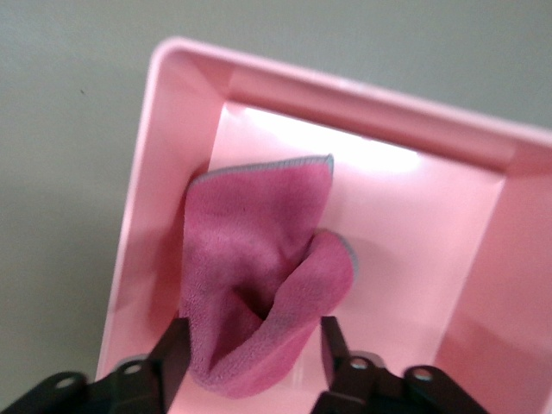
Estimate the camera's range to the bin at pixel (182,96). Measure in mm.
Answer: The bin at pixel (182,96) is at a depth of 195 mm.
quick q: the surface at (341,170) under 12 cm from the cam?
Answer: no
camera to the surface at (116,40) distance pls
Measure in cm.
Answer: From the viewpoint of this photo, the surface at (116,40) is 26.1 cm away.
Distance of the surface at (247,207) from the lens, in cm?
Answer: The camera is separated from the surface at (247,207) by 24.1 cm.
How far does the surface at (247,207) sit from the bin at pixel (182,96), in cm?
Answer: As the crow flies, the bin at pixel (182,96) to the surface at (247,207) is 8.7 cm.
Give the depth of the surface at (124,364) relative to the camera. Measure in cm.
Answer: In camera coordinates, the surface at (124,364) has a depth of 11.2 cm.
